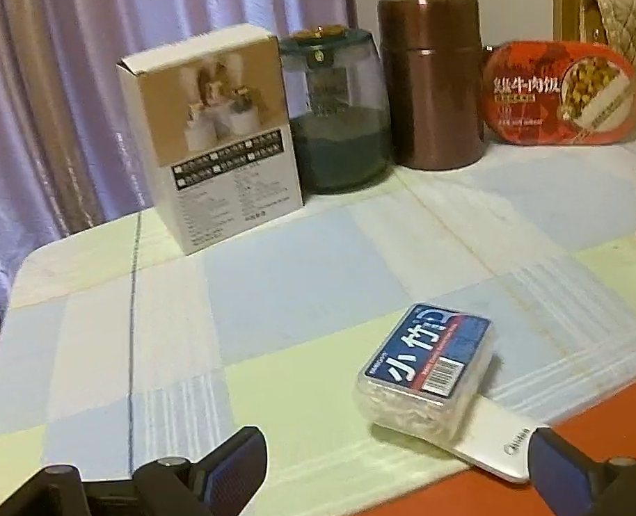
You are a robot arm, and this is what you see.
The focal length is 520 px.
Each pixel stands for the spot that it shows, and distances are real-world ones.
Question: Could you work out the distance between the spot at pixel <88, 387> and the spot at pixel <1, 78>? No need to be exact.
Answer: 112 centimeters

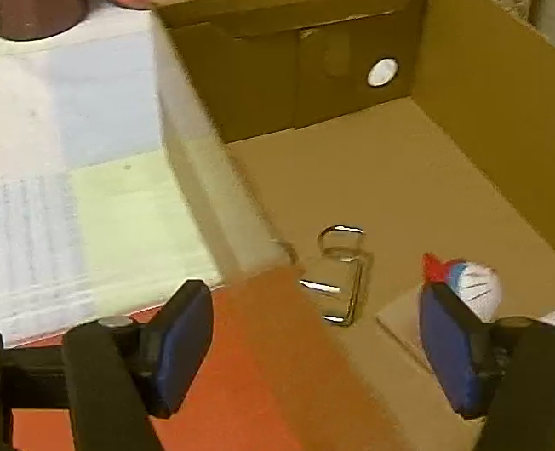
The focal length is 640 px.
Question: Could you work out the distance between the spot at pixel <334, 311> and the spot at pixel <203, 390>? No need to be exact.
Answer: 9 centimeters

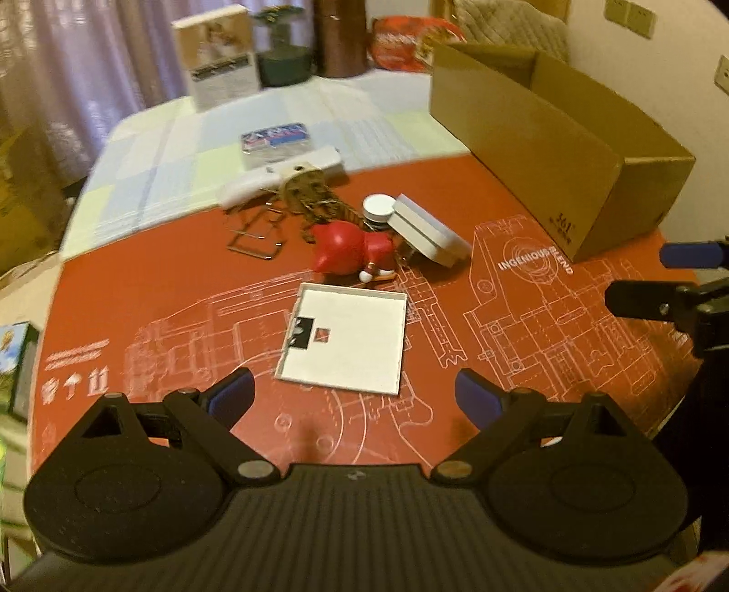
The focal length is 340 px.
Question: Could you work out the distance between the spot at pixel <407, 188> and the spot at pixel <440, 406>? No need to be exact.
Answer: 24 centimeters

